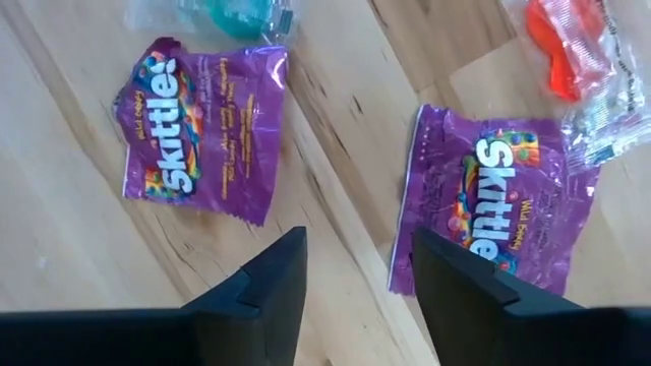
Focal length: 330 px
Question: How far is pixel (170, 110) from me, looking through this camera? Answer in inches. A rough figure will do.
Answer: ~5 in.

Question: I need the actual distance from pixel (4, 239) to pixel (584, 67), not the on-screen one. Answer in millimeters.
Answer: ~273 mm.

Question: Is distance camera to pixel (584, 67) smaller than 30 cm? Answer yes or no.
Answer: Yes.

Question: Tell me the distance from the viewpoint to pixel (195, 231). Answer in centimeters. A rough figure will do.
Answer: ~15 cm.

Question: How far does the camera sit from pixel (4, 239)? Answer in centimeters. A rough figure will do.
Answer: ~16 cm.

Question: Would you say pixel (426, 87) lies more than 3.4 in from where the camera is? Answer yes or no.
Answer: Yes.

